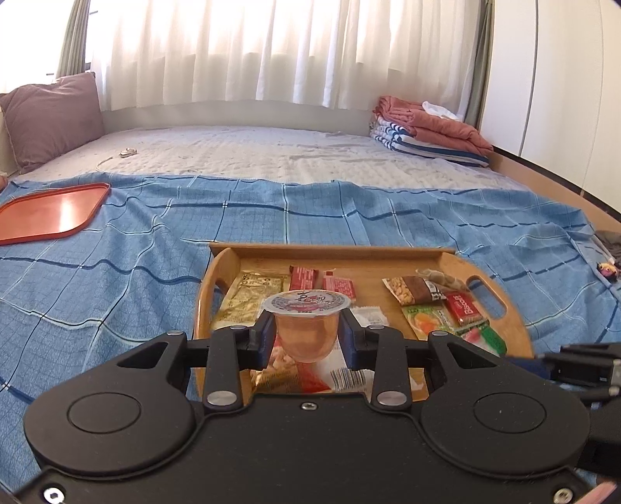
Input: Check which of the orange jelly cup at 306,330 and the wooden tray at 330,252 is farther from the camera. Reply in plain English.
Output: I think the wooden tray.
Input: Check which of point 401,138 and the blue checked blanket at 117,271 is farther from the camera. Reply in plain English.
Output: I think point 401,138.
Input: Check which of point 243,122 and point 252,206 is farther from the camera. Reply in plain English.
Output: I think point 243,122.
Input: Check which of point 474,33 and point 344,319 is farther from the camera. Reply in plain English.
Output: I think point 474,33.
